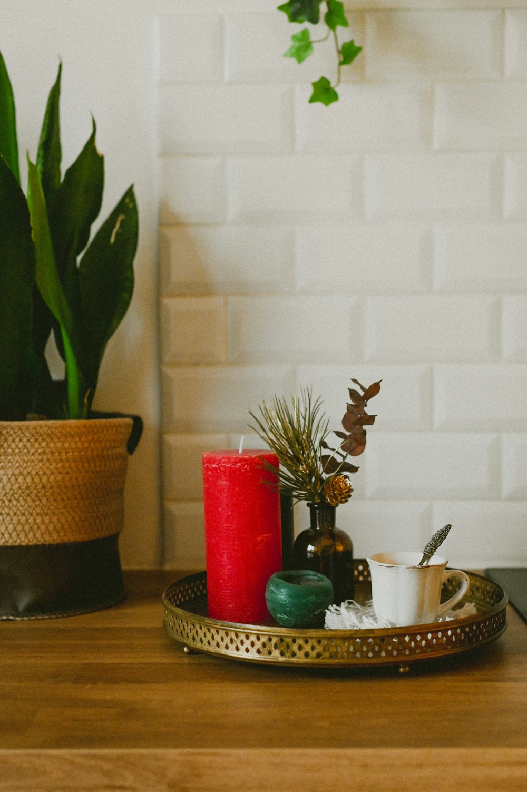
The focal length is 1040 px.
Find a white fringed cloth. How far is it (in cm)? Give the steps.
Pixel: (369, 620)
Edge pixels: (327, 617), (476, 612)
Span in pixels = sqrt((476 - 327)**2 + (617 - 612)**2) = 149 px
Physical span ~ 14.8 cm
Depth = focal length * physical span / span in pixels = 1040 * 14.8 / 149 = 103.3 cm
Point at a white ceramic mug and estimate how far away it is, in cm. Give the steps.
Pixel: (411, 587)
Edge pixels: (372, 585), (466, 590)
Span in pixels = sqrt((466 - 372)**2 + (590 - 585)**2) = 94 px
Physical span ~ 9.2 cm
Depth = focal length * physical span / span in pixels = 1040 * 9.2 / 94 = 101.8 cm
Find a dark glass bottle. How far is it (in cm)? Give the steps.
Pixel: (327, 551)
Edge pixels: (308, 504), (344, 599)
Span in pixels = sqrt((344 - 308)**2 + (599 - 504)**2) = 102 px
Physical span ~ 10.9 cm
Depth = focal length * physical span / span in pixels = 1040 * 10.9 / 102 = 111.1 cm
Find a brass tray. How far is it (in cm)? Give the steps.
Pixel: (333, 642)
Edge pixels: (167, 629), (505, 627)
Span in pixels = sqrt((505 - 167)**2 + (629 - 627)**2) = 338 px
Physical span ~ 31.8 cm
Depth = focal length * physical span / span in pixels = 1040 * 31.8 / 338 = 97.8 cm
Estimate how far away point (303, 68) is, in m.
1.347
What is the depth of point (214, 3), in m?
1.350
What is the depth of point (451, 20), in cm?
134.6
